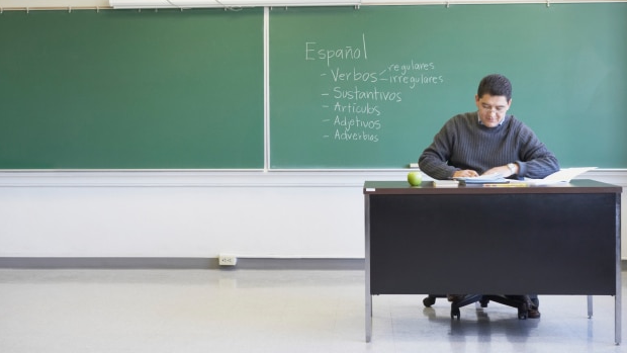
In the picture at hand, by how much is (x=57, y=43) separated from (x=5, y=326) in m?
2.71

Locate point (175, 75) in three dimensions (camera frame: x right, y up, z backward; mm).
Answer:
(-1107, 811, -6570)

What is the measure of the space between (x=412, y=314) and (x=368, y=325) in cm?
73

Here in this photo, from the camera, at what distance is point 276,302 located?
5350mm

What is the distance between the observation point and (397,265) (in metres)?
4.32

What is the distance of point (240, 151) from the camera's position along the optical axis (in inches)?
258

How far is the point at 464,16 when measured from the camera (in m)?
6.39

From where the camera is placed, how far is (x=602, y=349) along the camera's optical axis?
4.14 meters

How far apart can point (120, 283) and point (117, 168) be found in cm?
104

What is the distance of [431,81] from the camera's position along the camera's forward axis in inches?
253

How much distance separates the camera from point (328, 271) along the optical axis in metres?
6.55

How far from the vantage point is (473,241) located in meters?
4.30

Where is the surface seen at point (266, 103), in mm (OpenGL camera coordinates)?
(-374, 578, -6518)

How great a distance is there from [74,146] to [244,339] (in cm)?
297

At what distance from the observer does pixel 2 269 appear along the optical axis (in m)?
6.70

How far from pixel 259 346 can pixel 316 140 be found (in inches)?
101

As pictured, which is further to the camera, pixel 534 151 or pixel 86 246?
pixel 86 246

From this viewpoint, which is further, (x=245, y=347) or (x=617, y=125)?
(x=617, y=125)

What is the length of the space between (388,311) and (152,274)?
2212 millimetres

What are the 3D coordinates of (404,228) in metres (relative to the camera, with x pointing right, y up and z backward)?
(0.48, -0.27, -4.32)
